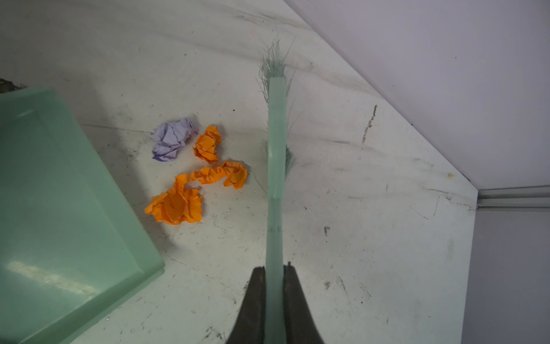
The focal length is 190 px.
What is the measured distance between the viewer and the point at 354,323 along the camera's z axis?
226 mm

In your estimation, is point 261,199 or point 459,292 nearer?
point 261,199

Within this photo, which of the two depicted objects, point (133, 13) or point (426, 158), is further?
point (426, 158)

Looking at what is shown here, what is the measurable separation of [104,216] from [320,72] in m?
0.28

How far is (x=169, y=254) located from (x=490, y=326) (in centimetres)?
51.1

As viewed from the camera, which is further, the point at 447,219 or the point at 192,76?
the point at 447,219

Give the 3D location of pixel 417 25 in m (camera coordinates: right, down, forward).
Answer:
(0.185, -0.167, 0.245)

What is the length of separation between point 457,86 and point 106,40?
431mm

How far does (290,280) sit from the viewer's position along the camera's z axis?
0.08 metres

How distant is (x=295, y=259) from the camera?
0.21 meters

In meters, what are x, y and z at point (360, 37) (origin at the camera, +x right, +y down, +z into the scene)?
(0.132, -0.179, 0.286)

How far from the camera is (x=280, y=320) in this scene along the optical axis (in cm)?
7.2

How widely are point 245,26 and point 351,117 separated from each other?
178 mm

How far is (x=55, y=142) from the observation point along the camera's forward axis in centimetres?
14.9

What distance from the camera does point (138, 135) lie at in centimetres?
17.5

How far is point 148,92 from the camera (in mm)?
184

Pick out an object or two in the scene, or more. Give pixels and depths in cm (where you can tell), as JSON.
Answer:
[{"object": "dustpan", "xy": [62, 208], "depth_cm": 14.5}, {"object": "brush", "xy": [276, 142]}, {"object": "scraps", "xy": [175, 205], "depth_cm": 16.5}]

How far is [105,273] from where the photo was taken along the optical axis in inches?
5.90
